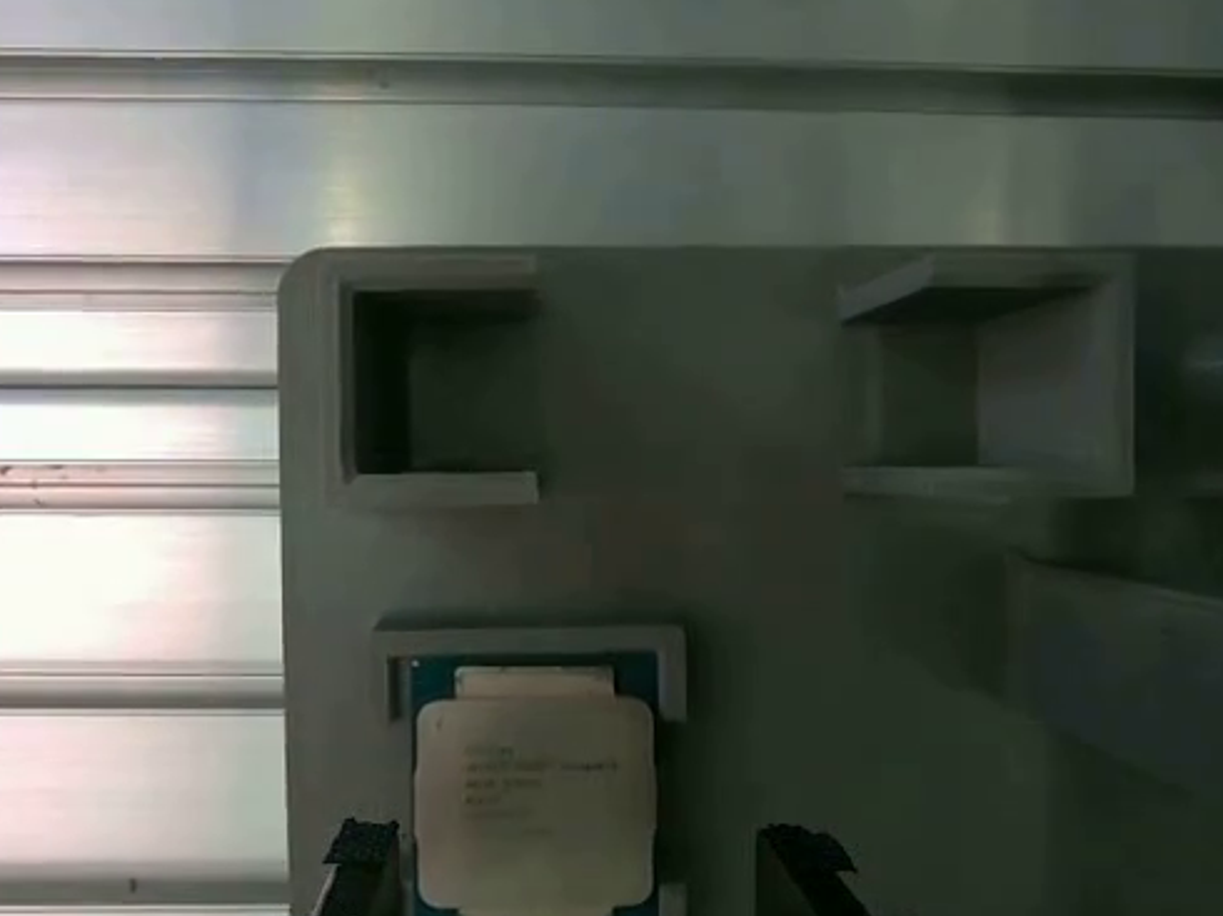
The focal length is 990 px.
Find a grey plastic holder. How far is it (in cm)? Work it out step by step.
Location: (989, 363)
Opposite edges: (854, 375), (1131, 375)
Size in pixels = 1131 - 854 = 277 px
Actual size ≈ 4.9 cm
Depth = focal length · actual size / size in pixels = 990 · 4.9 / 277 = 17.5 cm
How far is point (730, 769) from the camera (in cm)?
19.2
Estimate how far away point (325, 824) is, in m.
0.189
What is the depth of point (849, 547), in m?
0.191
